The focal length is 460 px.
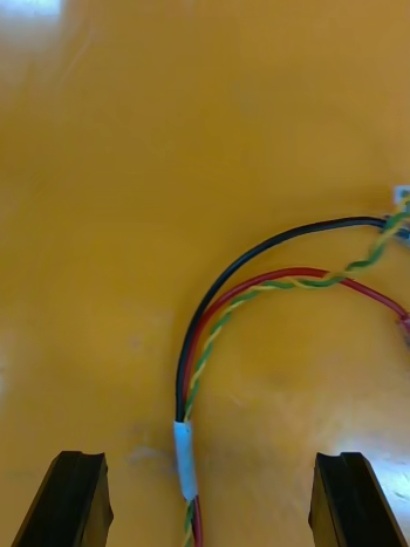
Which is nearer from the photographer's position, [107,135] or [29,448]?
[107,135]

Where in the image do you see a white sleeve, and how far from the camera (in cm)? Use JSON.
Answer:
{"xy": [185, 459], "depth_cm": 12.6}

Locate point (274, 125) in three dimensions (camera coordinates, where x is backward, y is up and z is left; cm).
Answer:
(-10.0, 3.3, -1.5)

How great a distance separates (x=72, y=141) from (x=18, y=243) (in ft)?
0.093

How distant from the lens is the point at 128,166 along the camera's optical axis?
10.4cm

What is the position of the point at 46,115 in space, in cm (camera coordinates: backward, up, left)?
(-10.1, 3.5, 3.5)

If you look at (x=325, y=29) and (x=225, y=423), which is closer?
(x=325, y=29)

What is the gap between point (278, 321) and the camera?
115 millimetres

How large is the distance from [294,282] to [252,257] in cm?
1.2

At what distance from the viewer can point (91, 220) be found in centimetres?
10.9

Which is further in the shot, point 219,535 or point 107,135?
point 219,535

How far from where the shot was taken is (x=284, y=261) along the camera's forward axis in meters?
0.110

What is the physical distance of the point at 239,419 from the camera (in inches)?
4.89

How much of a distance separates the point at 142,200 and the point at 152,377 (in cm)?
4.6

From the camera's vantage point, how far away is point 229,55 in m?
0.096

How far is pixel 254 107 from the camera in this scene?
99 millimetres

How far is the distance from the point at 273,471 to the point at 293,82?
10.0 cm

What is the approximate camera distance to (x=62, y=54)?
9.7 centimetres
